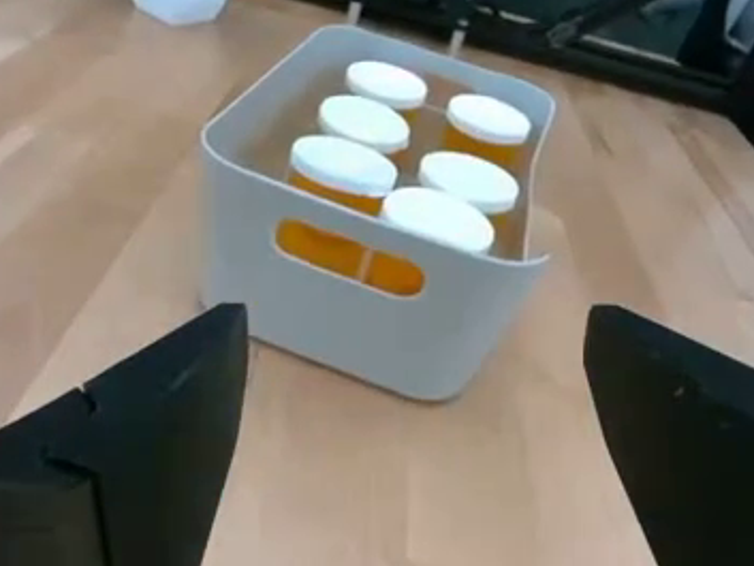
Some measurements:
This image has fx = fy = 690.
**Question:** Robot, how far are your fingertips from the round white cap near (334,161) (centimeters)? Roughly is fine.
**Answer:** about 19 cm

